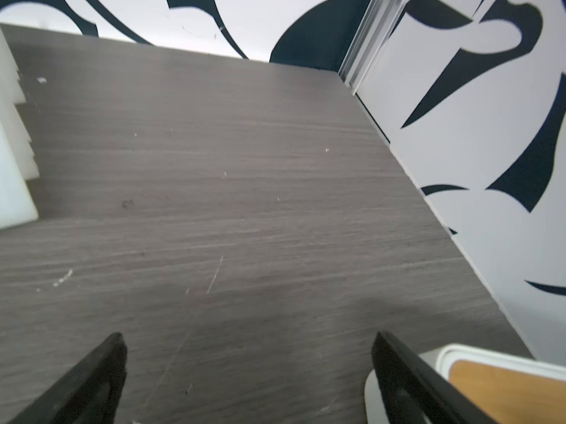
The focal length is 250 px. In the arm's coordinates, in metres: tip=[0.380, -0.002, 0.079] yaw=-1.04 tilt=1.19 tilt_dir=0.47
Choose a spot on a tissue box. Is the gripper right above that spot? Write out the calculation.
Tissue box: at (534, 386)
Going straight down, the gripper lands at: (229, 377)
Error right in the image ≈ 0.138 m
Error up in the image ≈ -0.008 m
Image right, in the arm's axes = (cos(yaw), sin(yaw)) = (cos(-1.04), sin(-1.04)) = (0.506, -0.862)
Image up, in the arm's axes = (-sin(yaw), cos(yaw)) = (0.862, 0.506)
Move = error right × image right + error up × image up = 0.138 × (0.506, -0.862) + (-0.008) × (0.862, 0.506) = (0.063, -0.123) m
Goal = tip + move = (0.380, -0.002) + (0.063, -0.123) = (0.443, -0.125) m
Distance to move = √(0.063² + (-0.123)²) = 0.138 m
Lined up (within 0.02 m)? 0.138 ≥ 0.02, so no
